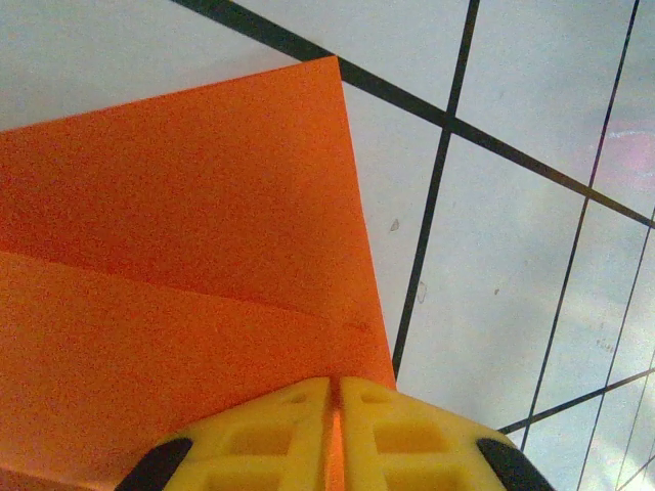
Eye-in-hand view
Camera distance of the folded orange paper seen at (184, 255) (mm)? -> Its depth is about 65 mm.
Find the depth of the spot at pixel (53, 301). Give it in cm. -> 5 cm.
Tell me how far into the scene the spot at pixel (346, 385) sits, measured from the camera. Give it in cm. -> About 8 cm from the camera.
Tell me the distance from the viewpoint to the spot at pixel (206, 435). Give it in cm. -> Somewhere near 6 cm.
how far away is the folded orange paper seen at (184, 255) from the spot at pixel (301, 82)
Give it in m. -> 0.04 m or so.
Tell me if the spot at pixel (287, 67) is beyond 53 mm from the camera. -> yes
